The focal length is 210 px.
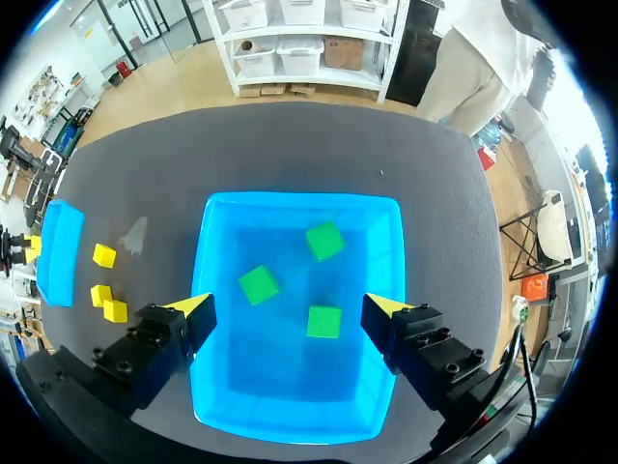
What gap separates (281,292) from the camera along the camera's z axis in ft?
0.690

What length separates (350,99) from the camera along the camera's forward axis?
3.944 feet

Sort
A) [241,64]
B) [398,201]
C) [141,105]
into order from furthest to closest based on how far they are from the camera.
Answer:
[141,105], [241,64], [398,201]

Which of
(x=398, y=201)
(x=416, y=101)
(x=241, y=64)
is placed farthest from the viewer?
(x=416, y=101)

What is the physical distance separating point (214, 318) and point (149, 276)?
0.199m

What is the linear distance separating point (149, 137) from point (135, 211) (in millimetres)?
170

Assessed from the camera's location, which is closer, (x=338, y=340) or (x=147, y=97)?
(x=338, y=340)

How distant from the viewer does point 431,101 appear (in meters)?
1.021

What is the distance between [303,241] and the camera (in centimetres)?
22.5

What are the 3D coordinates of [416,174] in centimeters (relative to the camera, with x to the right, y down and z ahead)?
(16.7, -7.2, 24.4)

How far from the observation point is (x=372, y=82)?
1.068 metres

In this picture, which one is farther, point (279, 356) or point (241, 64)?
point (241, 64)

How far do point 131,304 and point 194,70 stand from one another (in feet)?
8.261

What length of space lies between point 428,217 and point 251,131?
0.911 feet

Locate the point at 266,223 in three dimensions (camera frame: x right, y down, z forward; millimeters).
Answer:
(-33, -2, 215)

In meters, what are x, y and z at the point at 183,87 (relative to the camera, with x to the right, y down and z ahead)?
(-1.153, -1.412, 1.488)

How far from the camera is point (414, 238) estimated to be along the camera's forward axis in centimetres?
21.9

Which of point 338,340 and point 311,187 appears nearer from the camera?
point 338,340

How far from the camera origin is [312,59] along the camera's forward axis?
969 millimetres

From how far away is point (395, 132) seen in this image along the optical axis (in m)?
0.265

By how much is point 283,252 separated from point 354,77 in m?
1.412

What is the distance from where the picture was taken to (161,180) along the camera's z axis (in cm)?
27.1

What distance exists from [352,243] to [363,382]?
0.162m
